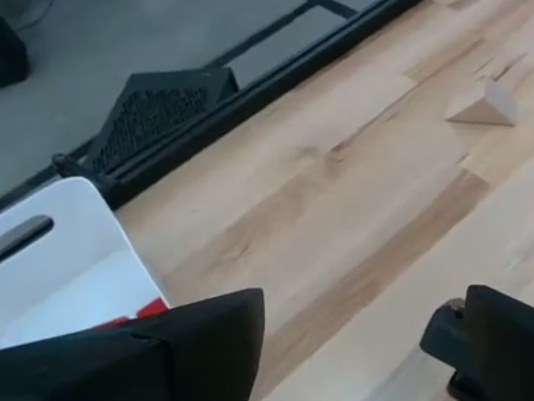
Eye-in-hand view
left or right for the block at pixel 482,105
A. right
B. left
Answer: A.
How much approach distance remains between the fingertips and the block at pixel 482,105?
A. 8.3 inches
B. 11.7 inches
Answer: B.
